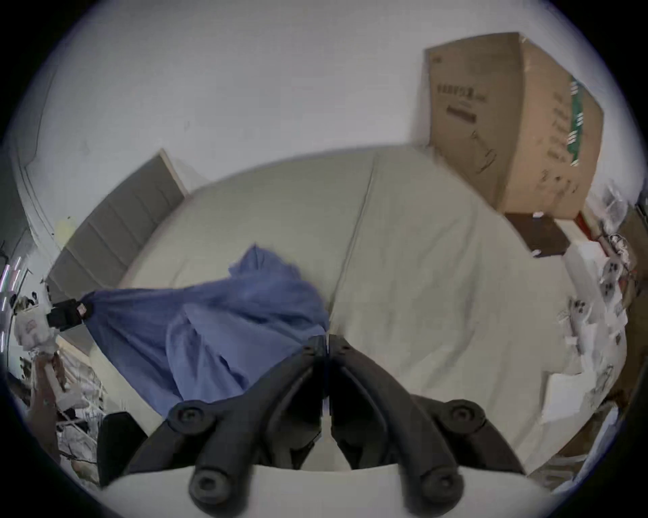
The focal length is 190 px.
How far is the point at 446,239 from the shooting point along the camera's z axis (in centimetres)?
35.2

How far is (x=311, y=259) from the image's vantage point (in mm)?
395

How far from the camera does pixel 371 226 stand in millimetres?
422

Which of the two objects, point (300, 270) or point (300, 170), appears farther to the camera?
point (300, 170)

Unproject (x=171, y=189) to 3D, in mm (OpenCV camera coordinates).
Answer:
(-962, -440, 908)

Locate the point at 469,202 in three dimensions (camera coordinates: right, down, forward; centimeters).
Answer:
(40.6, -15.9, 41.7)

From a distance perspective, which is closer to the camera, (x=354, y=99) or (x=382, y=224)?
(x=382, y=224)

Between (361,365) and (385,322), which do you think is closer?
(361,365)

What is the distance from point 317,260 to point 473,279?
30.9 centimetres

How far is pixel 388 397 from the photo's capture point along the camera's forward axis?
5.3cm

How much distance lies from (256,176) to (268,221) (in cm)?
46.1

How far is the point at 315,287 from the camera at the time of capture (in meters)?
0.346

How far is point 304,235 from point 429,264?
28.0 cm

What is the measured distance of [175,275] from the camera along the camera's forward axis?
47.7cm

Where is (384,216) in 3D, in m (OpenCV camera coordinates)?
(0.144, -0.103, 0.437)

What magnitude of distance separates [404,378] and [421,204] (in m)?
0.407

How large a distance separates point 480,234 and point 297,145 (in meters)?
0.872

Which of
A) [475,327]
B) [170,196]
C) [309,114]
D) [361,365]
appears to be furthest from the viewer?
[170,196]

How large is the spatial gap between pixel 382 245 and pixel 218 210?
651 millimetres

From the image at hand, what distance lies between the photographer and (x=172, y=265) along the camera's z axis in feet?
1.692

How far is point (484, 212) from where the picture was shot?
382 millimetres

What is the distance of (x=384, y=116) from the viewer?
70.1 centimetres

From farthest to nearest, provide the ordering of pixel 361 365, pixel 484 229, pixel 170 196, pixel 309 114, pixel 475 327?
pixel 170 196 > pixel 309 114 > pixel 484 229 > pixel 475 327 > pixel 361 365
